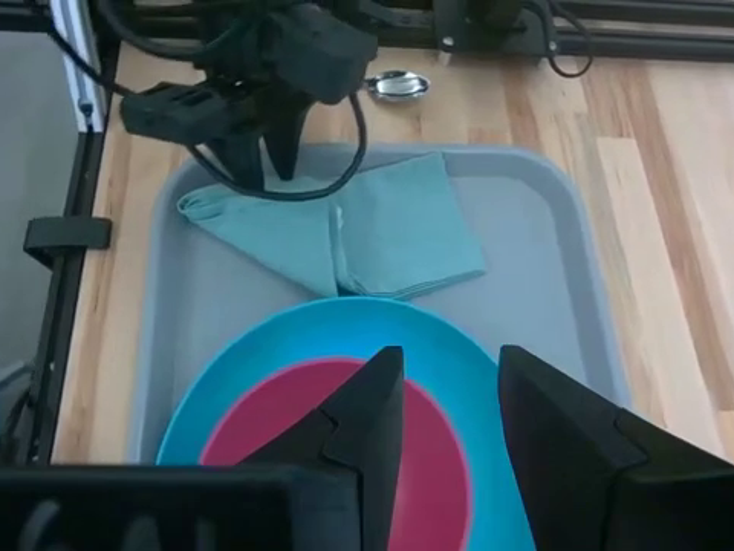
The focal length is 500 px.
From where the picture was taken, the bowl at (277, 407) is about 0.309 m away.
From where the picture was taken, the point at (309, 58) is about 0.295 m away.
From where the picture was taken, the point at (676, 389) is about 0.388 m away.
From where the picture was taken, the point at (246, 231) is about 0.403 m away.
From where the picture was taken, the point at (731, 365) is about 0.399 m away.
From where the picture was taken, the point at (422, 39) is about 0.496 m away.
